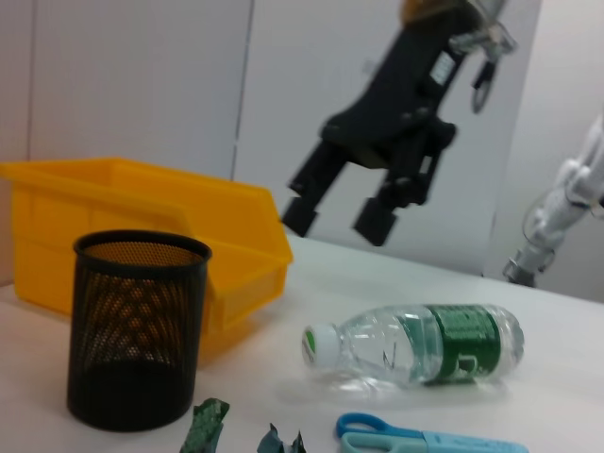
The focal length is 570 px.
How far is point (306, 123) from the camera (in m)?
0.85
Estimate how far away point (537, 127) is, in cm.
230.6
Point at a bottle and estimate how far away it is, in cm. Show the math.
Pixel: (403, 344)
Endpoints: (412, 306), (412, 383)
Apparent size = 383 − 306 = 77 px
Actual size ≈ 5.6 cm
Depth = focal length × actual size / apparent size = 570 × 5.6 / 77 = 41.5 cm
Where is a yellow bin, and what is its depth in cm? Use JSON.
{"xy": [66, 200], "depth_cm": 45.0}
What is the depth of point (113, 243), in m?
0.38
